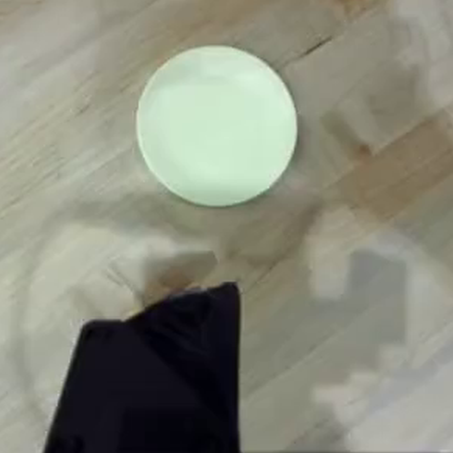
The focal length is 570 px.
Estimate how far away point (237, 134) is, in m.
0.411
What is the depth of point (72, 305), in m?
0.403
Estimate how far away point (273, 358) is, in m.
0.415
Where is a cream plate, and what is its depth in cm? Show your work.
Pixel: (217, 126)
Endpoints: (136, 126), (298, 126)
Apparent size = 298 - 136 = 162 px
Physical size: about 11.6 cm
Distance from the camera = focal length * physical size / apparent size = 570 * 11.6 / 162 = 40.8 cm
